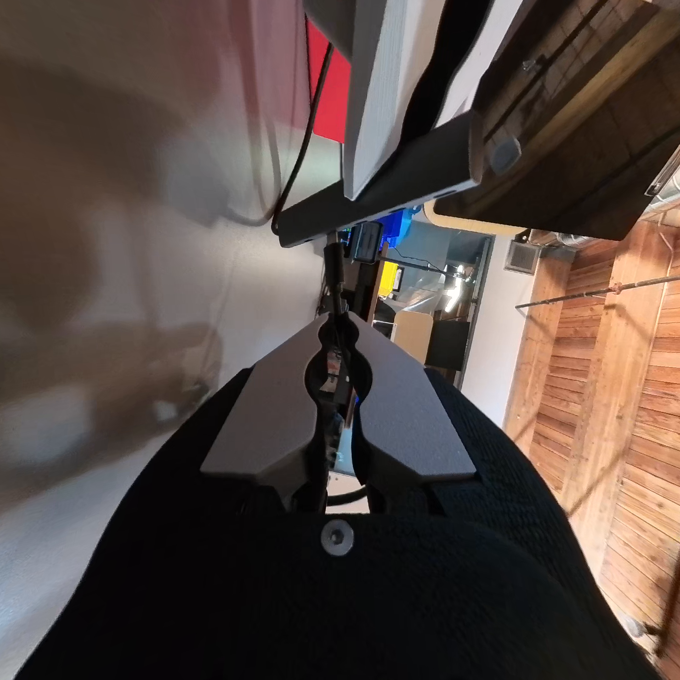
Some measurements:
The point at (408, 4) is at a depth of 3 in.
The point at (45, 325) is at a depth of 3 in.
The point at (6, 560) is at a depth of 3 in.
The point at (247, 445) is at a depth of 3 in.
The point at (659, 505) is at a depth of 89 in.
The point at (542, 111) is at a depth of 17 in.
